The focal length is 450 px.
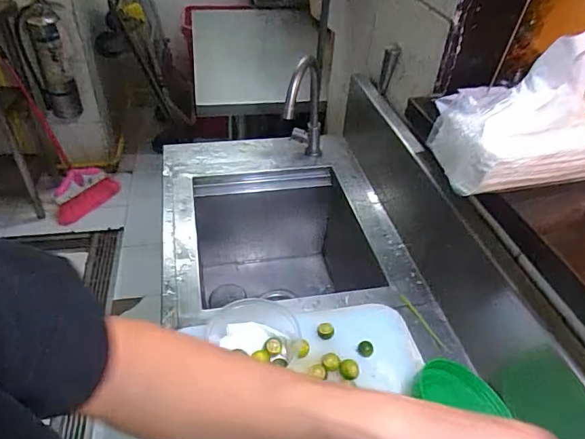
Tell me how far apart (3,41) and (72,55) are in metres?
0.267

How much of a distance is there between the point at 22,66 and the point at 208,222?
4.955 feet

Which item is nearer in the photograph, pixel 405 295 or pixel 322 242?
pixel 405 295

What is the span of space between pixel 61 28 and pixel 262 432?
6.794 feet

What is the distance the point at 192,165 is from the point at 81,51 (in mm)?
1434

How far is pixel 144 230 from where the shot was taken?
204.9cm

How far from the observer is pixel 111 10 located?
2.215 meters

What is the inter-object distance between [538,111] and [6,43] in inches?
82.44

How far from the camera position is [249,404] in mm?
290

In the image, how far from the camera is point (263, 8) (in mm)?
2302

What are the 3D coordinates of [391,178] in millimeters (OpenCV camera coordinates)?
(198, -81, 911)

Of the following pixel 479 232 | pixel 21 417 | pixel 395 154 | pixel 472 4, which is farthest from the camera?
pixel 395 154

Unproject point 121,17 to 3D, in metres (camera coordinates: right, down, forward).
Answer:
(-0.855, -1.009, 2.222)

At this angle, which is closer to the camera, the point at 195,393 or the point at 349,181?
the point at 195,393

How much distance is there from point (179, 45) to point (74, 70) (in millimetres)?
758

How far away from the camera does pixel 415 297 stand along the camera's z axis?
700 mm

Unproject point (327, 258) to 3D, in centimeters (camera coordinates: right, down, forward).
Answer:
(8.4, 9.7, 110.1)

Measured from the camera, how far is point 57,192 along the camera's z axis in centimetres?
218.9

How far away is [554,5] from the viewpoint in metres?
0.991

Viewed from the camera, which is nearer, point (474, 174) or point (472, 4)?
point (474, 174)

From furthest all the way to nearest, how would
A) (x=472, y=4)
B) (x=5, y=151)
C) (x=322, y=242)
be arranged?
1. (x=5, y=151)
2. (x=322, y=242)
3. (x=472, y=4)

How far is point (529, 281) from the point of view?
1.819 feet

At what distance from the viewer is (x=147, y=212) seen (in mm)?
2078
